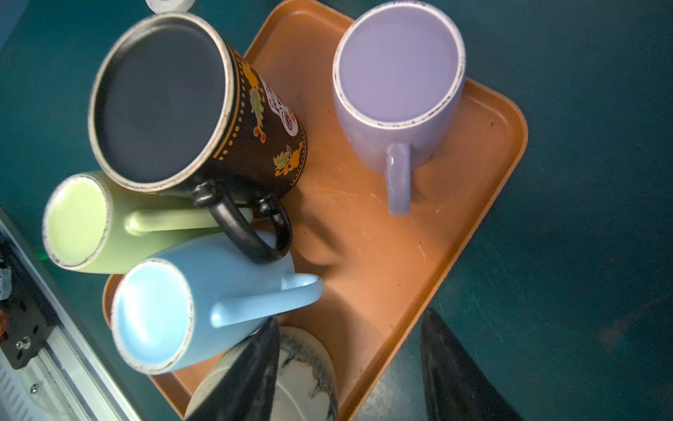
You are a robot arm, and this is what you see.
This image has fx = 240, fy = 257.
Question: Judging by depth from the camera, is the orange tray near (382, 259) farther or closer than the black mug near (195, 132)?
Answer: Farther.

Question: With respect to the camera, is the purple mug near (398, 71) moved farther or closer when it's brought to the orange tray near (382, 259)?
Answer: Farther.

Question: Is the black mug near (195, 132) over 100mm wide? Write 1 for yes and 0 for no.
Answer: 0

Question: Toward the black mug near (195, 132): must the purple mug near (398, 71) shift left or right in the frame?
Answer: Left.

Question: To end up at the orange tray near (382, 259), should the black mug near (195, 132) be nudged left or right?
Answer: Right.

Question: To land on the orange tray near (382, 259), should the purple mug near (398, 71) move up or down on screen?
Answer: Down.

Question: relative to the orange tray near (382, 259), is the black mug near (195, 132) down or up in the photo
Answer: Up.

